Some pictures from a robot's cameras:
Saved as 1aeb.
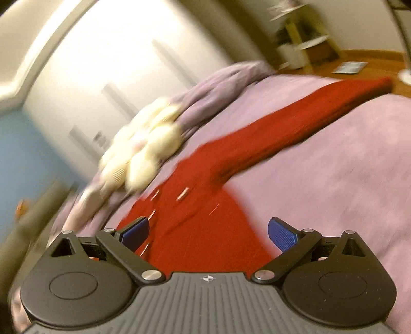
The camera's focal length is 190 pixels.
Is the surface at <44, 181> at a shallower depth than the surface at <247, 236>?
nope

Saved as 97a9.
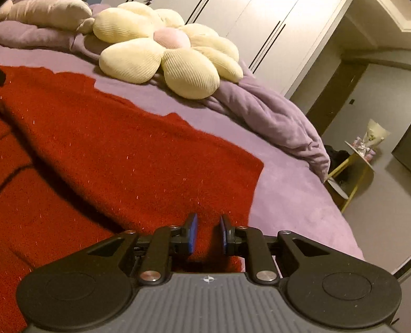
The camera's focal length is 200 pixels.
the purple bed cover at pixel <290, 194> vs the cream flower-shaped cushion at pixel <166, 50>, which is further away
the cream flower-shaped cushion

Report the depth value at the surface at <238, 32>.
159.0 cm

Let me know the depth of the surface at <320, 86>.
305.8 cm

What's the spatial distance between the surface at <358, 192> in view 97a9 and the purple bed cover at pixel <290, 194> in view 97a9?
192.4 cm

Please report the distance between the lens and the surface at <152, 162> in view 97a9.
16.2 cm

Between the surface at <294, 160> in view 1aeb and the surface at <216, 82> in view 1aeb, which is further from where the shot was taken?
the surface at <216, 82> in view 1aeb

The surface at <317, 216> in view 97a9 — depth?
31.5 cm

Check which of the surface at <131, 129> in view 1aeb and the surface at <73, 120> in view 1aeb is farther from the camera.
the surface at <73, 120> in view 1aeb

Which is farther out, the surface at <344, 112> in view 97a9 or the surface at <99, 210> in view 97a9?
the surface at <344, 112> in view 97a9

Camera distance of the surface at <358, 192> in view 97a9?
158.3 cm

